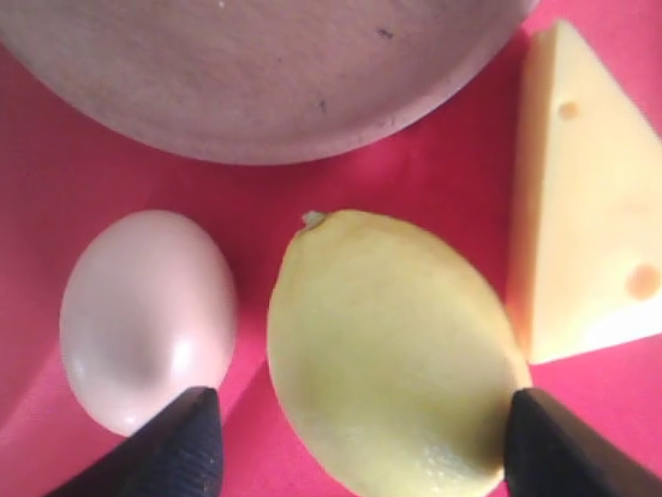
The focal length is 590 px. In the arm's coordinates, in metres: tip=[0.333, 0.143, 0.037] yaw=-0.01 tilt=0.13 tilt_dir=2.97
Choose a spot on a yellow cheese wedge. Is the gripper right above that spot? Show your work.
Yellow cheese wedge: pixel (624, 258)
Where the gripper would land: (369, 431)
Offset right in the image ≈ 0.050 m
Offset up in the image ≈ 0.033 m
Image right, in the arm's axes = (cos(yaw), sin(yaw)) = (cos(-0.01), sin(-0.01)) = (1.000, -0.010)
Image up, in the arm's axes = (-sin(yaw), cos(yaw)) = (0.010, 1.000)
Move = offset right * image right + offset up * image up = 0.050 * (1.000, -0.010) + 0.033 * (0.010, 1.000) = (0.050, 0.033) m
Target = tip + move = (0.333, 0.143) + (0.050, 0.033) = (0.383, 0.176) m
Length of the move = sqrt(0.050^2 + 0.033^2) = 0.060 m
Lined up (within 0.02 m)? 0.060 >= 0.02, so no
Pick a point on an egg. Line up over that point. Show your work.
Egg: pixel (149, 300)
Where the gripper would land: (369, 431)
Offset right in the image ≈ -0.052 m
Offset up in the image ≈ 0.017 m
Image right, in the arm's axes = (cos(yaw), sin(yaw)) = (cos(-0.01), sin(-0.01)) = (1.000, -0.010)
Image up, in the arm's axes = (-sin(yaw), cos(yaw)) = (0.010, 1.000)
Move = offset right * image right + offset up * image up = -0.052 * (1.000, -0.010) + 0.017 * (0.010, 1.000) = (-0.052, 0.018) m
Target = tip + move = (0.333, 0.143) + (-0.052, 0.018) = (0.281, 0.161) m
Length of the move = sqrt((-0.052)^2 + 0.018^2) = 0.055 m
Lined up before moving (within 0.02 m)? 0.055 >= 0.02, so no
